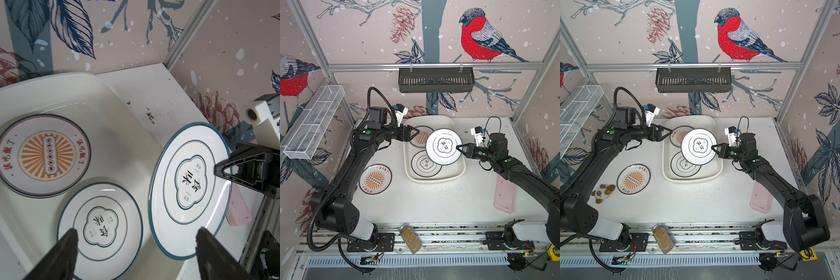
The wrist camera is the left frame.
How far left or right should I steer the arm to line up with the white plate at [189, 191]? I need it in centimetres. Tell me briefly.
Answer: From here, 8.0 centimeters right.
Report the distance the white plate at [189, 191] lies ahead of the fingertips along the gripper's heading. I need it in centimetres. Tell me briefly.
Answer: Around 12.1 centimeters forward.
